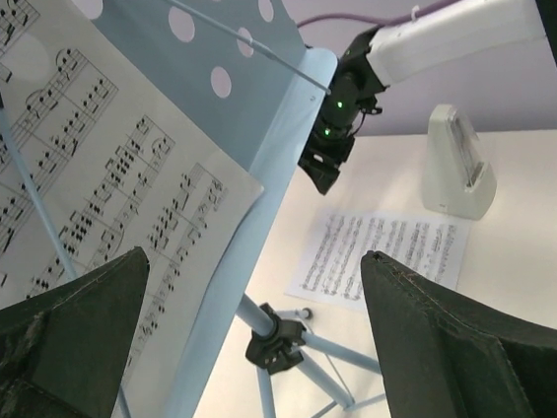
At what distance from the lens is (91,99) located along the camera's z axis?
179 millimetres

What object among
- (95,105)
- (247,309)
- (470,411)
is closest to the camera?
(470,411)

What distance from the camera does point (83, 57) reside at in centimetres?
17.6

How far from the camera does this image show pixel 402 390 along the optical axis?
10.6cm

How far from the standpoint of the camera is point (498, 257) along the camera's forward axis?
0.612 meters

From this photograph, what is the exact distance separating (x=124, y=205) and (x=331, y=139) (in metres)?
0.456

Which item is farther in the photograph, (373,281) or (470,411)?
(373,281)

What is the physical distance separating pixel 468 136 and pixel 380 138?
303 millimetres

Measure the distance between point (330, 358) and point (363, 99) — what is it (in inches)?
16.00

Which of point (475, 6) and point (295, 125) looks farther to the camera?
point (475, 6)

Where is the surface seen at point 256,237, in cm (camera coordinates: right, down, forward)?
(-1.4, 1.8, 24.4)

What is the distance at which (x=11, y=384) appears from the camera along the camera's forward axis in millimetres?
70

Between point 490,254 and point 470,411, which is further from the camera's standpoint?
point 490,254

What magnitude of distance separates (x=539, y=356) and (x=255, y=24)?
0.285m

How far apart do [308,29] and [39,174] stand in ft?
2.472

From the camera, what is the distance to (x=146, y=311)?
202mm

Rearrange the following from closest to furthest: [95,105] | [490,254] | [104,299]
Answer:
[104,299] < [95,105] < [490,254]

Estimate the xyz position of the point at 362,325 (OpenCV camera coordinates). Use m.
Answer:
(0.139, 0.194, 0.639)

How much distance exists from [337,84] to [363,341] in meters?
0.398

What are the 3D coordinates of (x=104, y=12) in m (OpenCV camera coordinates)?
(-0.085, -0.095, 0.185)

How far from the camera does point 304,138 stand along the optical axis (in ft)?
0.917

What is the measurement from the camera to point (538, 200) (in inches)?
25.31

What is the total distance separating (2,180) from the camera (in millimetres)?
150
